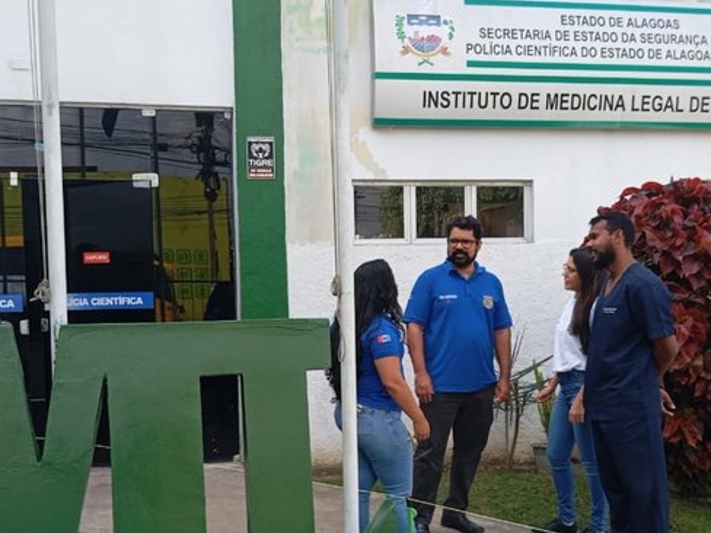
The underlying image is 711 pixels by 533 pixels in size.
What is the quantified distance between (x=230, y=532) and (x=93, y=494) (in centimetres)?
120

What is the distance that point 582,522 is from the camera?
539 cm

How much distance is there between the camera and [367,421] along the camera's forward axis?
401 cm

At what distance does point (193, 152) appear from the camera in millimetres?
6338

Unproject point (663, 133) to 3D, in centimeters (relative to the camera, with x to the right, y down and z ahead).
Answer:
(240, -104, 716)

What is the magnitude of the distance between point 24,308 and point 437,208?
301cm

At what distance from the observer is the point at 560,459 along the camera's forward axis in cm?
502

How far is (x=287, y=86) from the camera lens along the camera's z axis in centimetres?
645

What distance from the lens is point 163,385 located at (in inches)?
118

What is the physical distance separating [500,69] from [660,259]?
6.89 ft

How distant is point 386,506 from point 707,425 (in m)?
2.94

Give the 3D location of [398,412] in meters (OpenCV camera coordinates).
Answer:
(0.19, 0.65, 4.04)

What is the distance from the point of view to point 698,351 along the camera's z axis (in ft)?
17.1

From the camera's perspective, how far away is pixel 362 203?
6663 mm

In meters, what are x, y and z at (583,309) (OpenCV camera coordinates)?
(1.22, 0.23, 4.89)

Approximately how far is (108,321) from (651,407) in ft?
11.9

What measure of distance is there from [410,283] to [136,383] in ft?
12.6

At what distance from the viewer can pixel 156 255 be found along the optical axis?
20.6 ft

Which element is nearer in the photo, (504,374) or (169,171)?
(504,374)

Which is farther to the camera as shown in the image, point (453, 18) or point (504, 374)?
point (453, 18)

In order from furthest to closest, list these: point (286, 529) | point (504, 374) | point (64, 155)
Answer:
point (64, 155)
point (504, 374)
point (286, 529)

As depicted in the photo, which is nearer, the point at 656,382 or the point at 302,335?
the point at 302,335

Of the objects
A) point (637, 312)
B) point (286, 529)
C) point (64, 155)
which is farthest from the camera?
point (64, 155)
